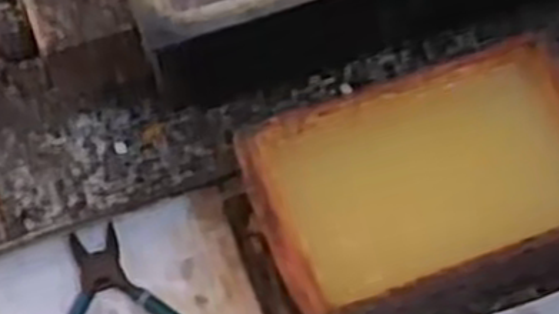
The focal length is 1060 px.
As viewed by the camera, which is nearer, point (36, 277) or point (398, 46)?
point (36, 277)

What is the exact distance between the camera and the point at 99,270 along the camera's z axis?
0.634 metres

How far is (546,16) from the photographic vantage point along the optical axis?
2.399 feet

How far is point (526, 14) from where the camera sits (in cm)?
74.2

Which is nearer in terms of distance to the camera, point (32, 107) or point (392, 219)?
point (392, 219)

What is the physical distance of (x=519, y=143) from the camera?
0.580 m

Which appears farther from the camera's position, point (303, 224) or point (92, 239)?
point (92, 239)

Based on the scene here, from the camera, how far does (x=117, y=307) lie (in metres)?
0.624

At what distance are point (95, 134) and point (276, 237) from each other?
0.173 m

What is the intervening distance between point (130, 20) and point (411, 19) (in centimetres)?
18.1

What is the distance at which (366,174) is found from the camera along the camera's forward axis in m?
0.587

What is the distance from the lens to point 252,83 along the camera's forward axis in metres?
0.687

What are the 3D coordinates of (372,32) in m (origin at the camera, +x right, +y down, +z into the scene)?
(0.059, -0.080, 0.679)

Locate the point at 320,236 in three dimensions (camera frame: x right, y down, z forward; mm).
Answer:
(22, 43, 570)

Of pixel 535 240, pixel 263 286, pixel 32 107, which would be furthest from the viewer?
pixel 32 107

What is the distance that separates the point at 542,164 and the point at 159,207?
23.4 centimetres

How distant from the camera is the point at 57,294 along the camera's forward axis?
628 millimetres

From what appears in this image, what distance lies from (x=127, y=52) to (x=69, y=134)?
72mm

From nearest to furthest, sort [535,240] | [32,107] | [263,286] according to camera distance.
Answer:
[535,240]
[263,286]
[32,107]

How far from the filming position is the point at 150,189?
66.0 centimetres

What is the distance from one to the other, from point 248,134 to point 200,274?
9.2cm

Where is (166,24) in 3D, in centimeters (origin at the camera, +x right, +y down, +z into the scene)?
(-6.3, -7.5, 61.4)

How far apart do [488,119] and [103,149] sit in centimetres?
24.5
